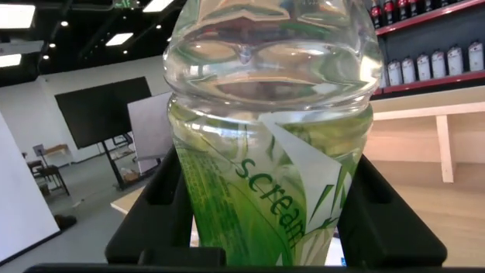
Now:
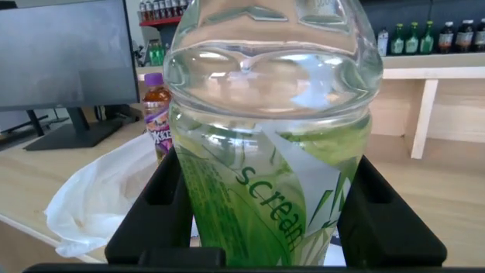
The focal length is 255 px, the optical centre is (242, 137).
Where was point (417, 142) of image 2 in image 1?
[444, 167]
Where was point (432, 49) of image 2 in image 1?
out of view
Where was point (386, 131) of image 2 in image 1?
[431, 157]
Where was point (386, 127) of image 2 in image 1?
[431, 154]
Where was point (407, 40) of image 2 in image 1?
out of view
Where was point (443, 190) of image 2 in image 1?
[460, 208]
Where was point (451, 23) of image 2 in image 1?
out of view
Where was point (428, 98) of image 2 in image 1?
[444, 129]
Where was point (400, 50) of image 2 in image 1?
out of view
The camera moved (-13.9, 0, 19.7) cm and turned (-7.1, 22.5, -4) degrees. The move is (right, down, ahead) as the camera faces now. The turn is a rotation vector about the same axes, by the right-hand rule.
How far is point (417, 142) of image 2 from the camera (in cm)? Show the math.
Match in image 1: (444, 167)
Lens distortion: small
With the camera's turn undone = (444, 167) rotated by (7.1, -22.5, 4) degrees = (313, 141)
Shift in x = 313 - 417 = -104 px
Pixels from centre = 313 - 242 = 71 px
Depth = (focal length * move right - pixels from centre * move ahead) / shift = (255 * (-13.9) - 71 * 19.7) / (-104) = (-3544.5 - 1398.7) / (-104) = -4943.2 / (-104) = 47.5 cm
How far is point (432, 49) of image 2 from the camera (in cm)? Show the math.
Match in image 1: out of view, so can't triangulate
Depth by eye ~ 163.3 cm
